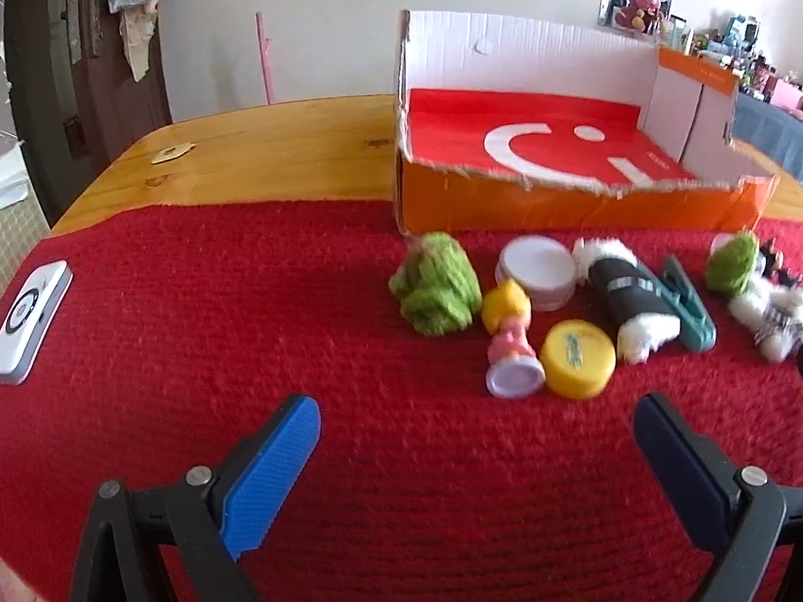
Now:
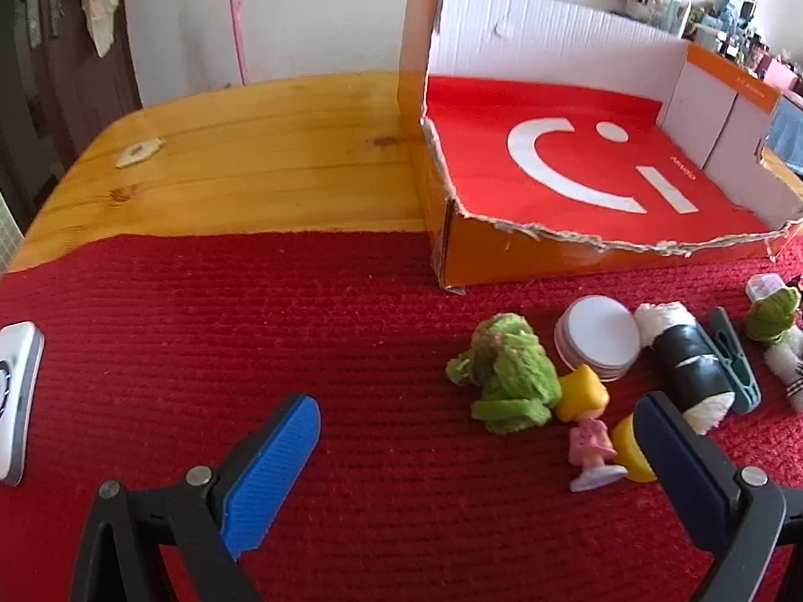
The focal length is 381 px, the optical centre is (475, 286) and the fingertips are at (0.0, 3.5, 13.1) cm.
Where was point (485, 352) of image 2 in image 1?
[414, 256]
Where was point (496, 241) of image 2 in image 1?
[437, 183]
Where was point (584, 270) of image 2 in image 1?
[531, 223]
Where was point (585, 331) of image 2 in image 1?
[520, 262]
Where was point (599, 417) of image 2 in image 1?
[523, 328]
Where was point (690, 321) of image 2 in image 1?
[629, 257]
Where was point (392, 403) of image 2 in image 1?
[341, 308]
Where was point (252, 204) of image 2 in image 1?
[261, 186]
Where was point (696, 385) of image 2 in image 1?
[628, 304]
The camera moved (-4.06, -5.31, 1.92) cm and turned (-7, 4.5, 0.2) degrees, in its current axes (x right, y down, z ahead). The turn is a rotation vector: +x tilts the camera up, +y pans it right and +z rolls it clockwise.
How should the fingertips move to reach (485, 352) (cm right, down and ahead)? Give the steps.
Same point in image 1: (414, 256)
Lens distortion: small
With the camera's turn undone = (414, 256) rotated by (7, -4.5, -0.2) degrees = (381, 208)
Shift in y = 208 - 352 = -144 px
Pixels from centre = 208 - 286 = -78 px
Depth = (focal length * move down - pixels from centre * move ahead) / shift = (381 * (-5.31) - (-78) * 1.92) / (-144) = (-2023.11 - (-149.76)) / (-144) = -1873.35 / (-144) = 13.0 cm
Right of the camera = (x - centre x) * depth / focal length = (485 - 475) * 13.0 / 381 = 0.3 cm
Down from the camera = (y - centre y) * depth / focal length = (352 - 286) * 13.0 / 381 = 2.3 cm
Offset = (right, down, depth) - fingertips = (0.3, 2.3, 13.0) - (0.0, 3.5, 13.1) = (0.3, -1.2, -0.1) cm
Between the fingers? maybe
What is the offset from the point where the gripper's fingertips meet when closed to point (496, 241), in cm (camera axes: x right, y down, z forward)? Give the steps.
Same point in image 1: (437, 183)
Lens distortion: small
With the camera's turn undone = (437, 183) rotated by (7, -4.5, -0.2) degrees = (404, 130)
Shift in y = 130 - 241 = -111 px
Pixels from centre = 130 - 286 = -156 px
Depth = (focal length * move down - pixels from centre * move ahead) / shift = (381 * (-5.31) - (-156) * 1.92) / (-111) = (-2023.11 - (-299.52)) / (-111) = -1723.59 / (-111) = 15.5 cm
Right of the camera = (x - centre x) * depth / focal length = (496 - 475) * 15.5 / 381 = 0.9 cm
Down from the camera = (y - centre y) * depth / focal length = (241 - 286) * 15.5 / 381 = -1.8 cm
Offset = (right, down, depth) - fingertips = (0.9, -1.8, 15.5) - (0.0, 3.5, 13.1) = (0.9, -5.3, 2.4) cm
Between the fingers? no
